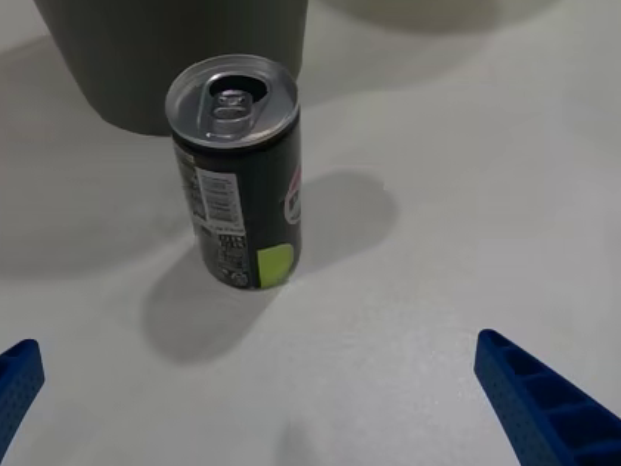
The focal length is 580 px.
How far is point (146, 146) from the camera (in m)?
0.353
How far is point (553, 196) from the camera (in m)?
0.310
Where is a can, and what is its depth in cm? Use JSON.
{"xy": [236, 137], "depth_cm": 21.2}
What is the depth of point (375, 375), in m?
0.254
